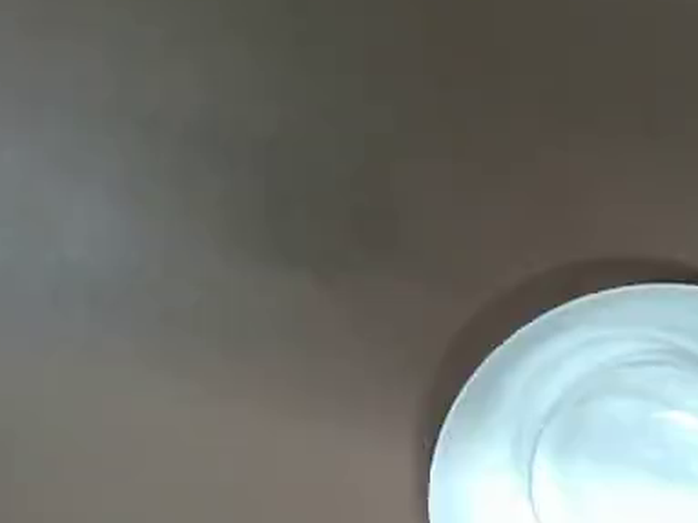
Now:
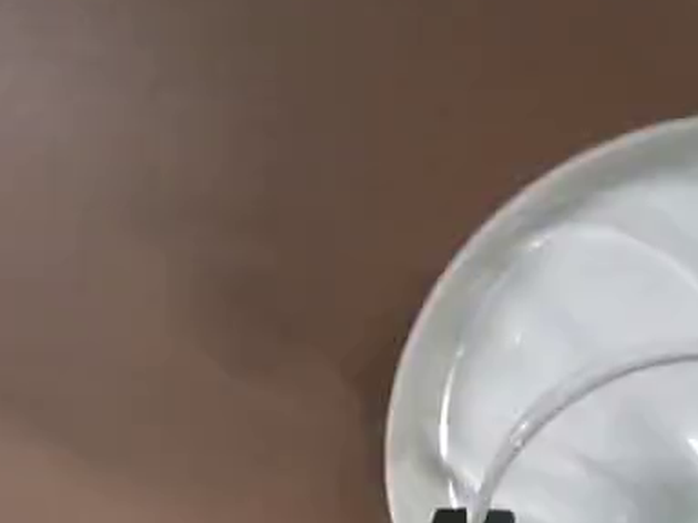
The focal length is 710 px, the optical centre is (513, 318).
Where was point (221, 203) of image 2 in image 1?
[303, 406]
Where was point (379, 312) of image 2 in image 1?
[414, 451]
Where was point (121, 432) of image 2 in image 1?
out of view
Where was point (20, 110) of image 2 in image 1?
[177, 378]
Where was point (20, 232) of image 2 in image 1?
[190, 449]
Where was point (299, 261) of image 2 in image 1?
[358, 431]
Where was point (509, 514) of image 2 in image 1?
moved
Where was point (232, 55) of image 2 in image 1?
[291, 319]
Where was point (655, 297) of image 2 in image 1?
[584, 405]
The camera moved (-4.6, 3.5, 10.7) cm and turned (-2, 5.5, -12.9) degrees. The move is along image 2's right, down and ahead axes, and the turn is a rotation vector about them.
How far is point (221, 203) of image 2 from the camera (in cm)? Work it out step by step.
Match in image 1: (303, 406)
Lens distortion: small
With the camera's turn undone = (303, 406) rotated by (2, -5.5, 12.9) degrees = (215, 325)
Shift in y = 325 - 203 = 122 px
Pixels from centre = 325 - 318 = 7 px
Depth = (focal length × move down - pixels from centre × move ahead) / shift = (710 × 3.5 - 7 × 10.7) / 122 = (2485 - 74.9) / 122 = 2410.1 / 122 = 19.8 cm
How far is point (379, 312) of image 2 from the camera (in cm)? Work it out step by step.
Match in image 1: (414, 451)
Lens distortion: small
With the camera's turn undone = (414, 451) rotated by (2, -5.5, 12.9) degrees = (320, 395)
Shift in y = 395 - 312 = 83 px
Pixels from centre = 395 - 318 = 77 px
Depth = (focal length × move down - pixels from centre × move ahead) / shift = (710 × 3.5 - 77 × 10.7) / 83 = (2485 - 823.9) / 83 = 1661.1 / 83 = 20.0 cm
